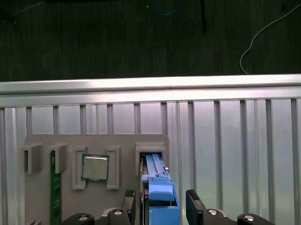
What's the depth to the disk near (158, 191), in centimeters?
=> roughly 12.8 cm
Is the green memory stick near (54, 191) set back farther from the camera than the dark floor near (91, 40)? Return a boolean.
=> false
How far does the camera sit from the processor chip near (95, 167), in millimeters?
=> roughly 258 mm
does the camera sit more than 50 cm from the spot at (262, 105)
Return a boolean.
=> false
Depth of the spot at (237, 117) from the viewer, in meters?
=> roughly 0.288 m
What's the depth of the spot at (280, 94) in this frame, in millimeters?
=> roughly 290 mm
